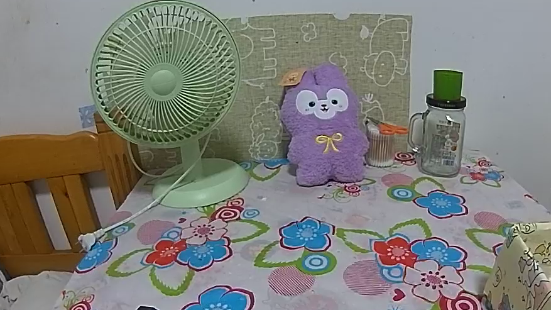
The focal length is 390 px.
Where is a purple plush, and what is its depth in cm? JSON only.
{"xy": [324, 125], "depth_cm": 64.5}
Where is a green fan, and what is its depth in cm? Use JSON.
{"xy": [166, 87], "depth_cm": 47.1}
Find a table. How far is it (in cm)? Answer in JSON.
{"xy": [259, 263], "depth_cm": 46.7}
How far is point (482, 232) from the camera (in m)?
0.514
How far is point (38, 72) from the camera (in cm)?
62.0
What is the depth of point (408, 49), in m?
0.721
